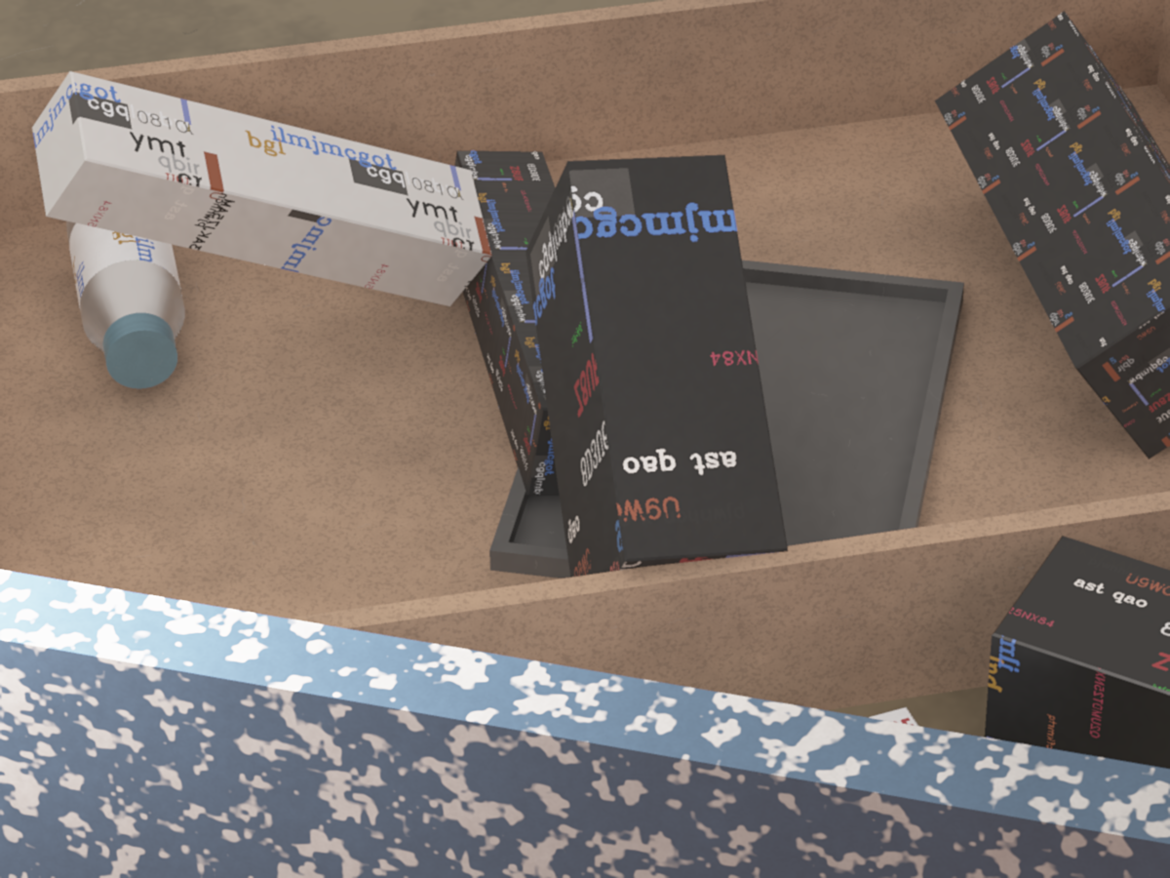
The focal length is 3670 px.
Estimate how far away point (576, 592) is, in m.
1.34
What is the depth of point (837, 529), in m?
1.47
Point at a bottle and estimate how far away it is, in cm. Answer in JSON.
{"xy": [128, 301], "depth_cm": 154.2}
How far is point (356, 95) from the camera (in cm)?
164.8
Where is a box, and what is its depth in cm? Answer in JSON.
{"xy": [651, 367], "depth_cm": 136.6}
